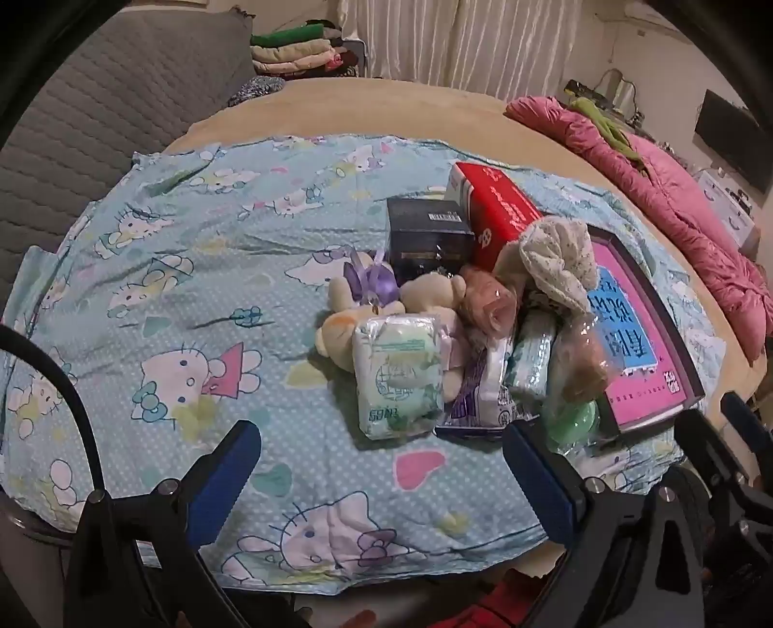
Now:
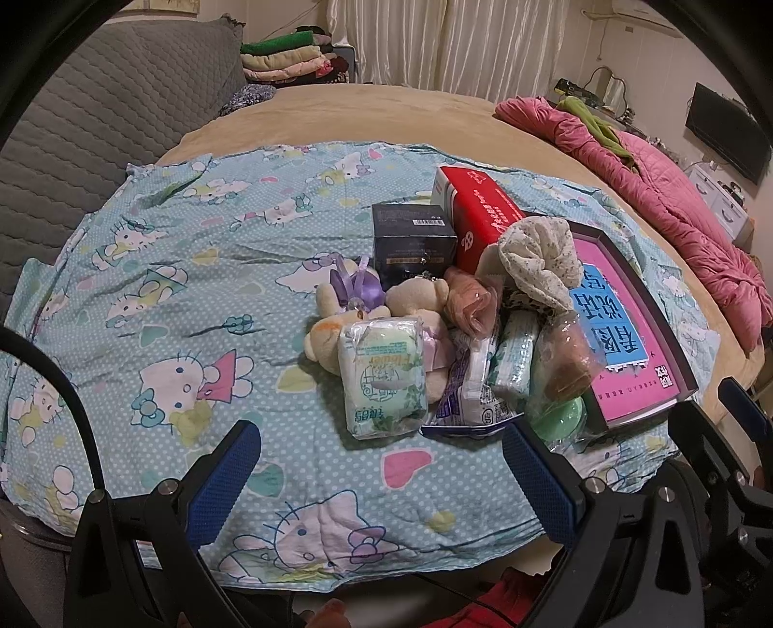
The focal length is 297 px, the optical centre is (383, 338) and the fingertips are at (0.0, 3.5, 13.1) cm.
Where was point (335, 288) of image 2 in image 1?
[349, 281]
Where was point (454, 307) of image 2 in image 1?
[472, 305]
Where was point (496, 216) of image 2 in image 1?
[514, 214]
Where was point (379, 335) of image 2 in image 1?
[396, 332]
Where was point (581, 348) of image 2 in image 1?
[600, 351]
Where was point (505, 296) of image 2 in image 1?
[524, 295]
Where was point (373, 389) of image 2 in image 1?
[389, 387]
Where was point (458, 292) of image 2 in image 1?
[476, 289]
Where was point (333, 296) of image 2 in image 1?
[347, 290]
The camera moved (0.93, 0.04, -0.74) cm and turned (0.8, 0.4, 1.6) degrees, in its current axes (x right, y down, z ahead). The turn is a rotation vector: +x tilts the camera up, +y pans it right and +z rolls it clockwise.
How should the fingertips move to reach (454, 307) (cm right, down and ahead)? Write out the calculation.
In image 1: (472, 305)
Lens distortion: too large to triangulate
Depth ≈ 20.8 cm
Right of the camera = (x - centre x) * depth / focal length = (454 - 383) * 20.8 / 297 = 5.0 cm
Down from the camera = (y - centre y) * depth / focal length = (307 - 338) * 20.8 / 297 = -2.2 cm
Offset = (right, down, depth) - fingertips = (5.0, -2.2, 20.8) - (0.0, 3.5, 13.1) = (5.0, -5.7, 7.7) cm
Between the fingers? no
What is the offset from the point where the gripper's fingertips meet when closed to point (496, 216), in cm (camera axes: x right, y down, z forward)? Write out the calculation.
In image 1: (514, 214)
Lens distortion: too large to triangulate
Depth ≈ 23.8 cm
Right of the camera ≈ 10.1 cm
Down from the camera ≈ -11.0 cm
Offset = (right, down, depth) - fingertips = (10.1, -11.0, 23.8) - (0.0, 3.5, 13.1) = (10.1, -14.5, 10.7) cm
Between the fingers? no
